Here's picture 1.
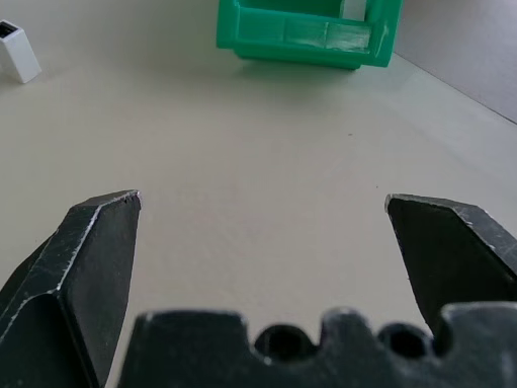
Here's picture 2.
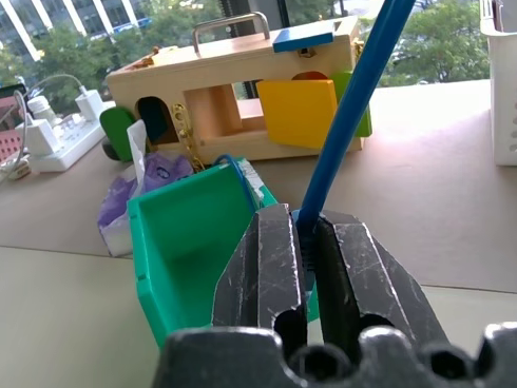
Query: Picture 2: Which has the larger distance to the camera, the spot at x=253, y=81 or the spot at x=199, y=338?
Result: spot at x=253, y=81
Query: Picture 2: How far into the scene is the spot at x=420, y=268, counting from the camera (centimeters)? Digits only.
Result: 34.1
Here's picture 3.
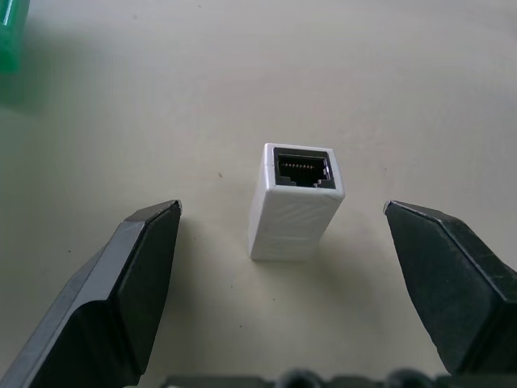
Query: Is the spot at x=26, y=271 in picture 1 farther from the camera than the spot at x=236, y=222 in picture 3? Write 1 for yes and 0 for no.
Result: 0
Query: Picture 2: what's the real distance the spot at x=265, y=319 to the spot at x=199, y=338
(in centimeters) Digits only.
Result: 1.2
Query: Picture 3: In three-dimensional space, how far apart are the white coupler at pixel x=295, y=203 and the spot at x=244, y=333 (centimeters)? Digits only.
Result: 4.0
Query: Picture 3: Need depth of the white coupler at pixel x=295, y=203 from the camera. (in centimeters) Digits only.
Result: 8.5
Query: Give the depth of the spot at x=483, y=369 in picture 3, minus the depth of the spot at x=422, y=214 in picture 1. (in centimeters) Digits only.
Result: -2.5
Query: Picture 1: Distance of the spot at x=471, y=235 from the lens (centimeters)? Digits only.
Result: 7.1
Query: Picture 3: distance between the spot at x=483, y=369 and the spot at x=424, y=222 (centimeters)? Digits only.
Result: 3.4
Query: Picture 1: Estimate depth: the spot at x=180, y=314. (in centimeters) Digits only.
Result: 5.4
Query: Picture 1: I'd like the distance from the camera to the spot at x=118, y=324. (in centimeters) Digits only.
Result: 7.7
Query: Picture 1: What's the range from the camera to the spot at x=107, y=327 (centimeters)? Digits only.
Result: 7.2
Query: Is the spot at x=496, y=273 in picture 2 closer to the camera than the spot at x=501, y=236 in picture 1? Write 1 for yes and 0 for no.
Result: 0
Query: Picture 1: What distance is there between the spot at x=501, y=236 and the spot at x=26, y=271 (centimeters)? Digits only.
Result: 7.9
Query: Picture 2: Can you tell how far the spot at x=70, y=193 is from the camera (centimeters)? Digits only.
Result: 64.9
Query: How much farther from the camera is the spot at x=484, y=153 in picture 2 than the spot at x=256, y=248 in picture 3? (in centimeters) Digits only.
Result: 34.9
